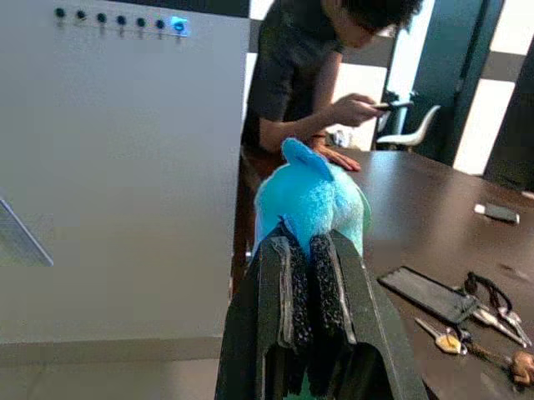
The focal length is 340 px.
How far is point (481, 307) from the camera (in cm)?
40.1
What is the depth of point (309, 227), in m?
0.094
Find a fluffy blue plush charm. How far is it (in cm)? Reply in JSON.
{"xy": [310, 196], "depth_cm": 10.1}
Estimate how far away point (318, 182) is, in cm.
10.6
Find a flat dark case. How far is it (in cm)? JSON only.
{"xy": [425, 294], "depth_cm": 41.4}
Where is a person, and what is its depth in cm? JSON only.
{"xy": [309, 75], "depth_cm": 101.1}
